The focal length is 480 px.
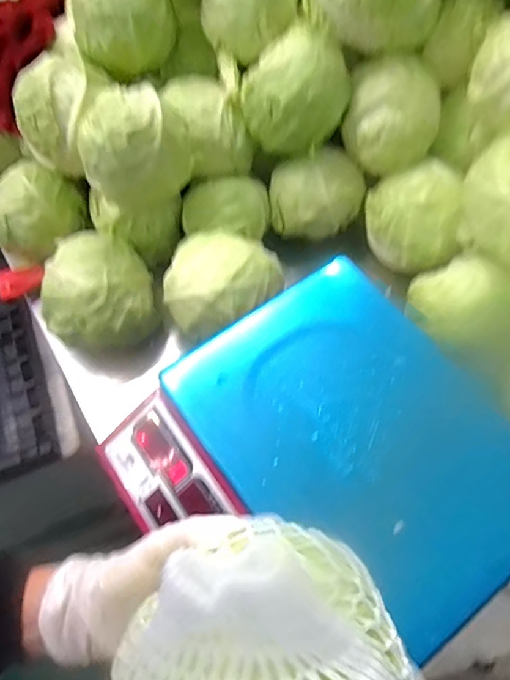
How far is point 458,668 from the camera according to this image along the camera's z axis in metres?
0.444

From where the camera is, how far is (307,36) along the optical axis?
482mm

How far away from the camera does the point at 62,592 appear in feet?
0.932

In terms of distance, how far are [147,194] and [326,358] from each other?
0.254 metres

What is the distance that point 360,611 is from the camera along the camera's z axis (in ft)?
0.662

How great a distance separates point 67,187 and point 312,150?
28.3cm

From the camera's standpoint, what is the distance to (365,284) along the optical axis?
0.467m

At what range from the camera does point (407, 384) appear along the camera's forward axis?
424mm

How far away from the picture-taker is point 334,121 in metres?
0.518

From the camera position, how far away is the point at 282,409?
16.27 inches

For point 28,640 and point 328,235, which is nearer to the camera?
point 28,640

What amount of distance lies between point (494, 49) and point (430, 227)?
17.0cm

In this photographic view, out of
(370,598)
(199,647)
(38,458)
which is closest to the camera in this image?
(199,647)

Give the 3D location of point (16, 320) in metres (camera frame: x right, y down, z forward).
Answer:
(-0.319, -0.027, 0.648)

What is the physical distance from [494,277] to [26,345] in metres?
0.563

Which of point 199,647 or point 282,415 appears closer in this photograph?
point 199,647

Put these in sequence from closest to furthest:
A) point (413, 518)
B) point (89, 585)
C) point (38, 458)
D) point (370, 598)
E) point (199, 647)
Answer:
point (199, 647) < point (370, 598) < point (89, 585) < point (413, 518) < point (38, 458)

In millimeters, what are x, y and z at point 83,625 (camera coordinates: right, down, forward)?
(-98, 162, 276)

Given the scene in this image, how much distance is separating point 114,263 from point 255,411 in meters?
0.218

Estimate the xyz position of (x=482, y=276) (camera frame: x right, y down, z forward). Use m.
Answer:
(0.221, -0.062, 0.471)

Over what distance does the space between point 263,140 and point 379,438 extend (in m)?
0.339

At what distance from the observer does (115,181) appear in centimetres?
48.0

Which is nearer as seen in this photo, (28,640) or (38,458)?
(28,640)
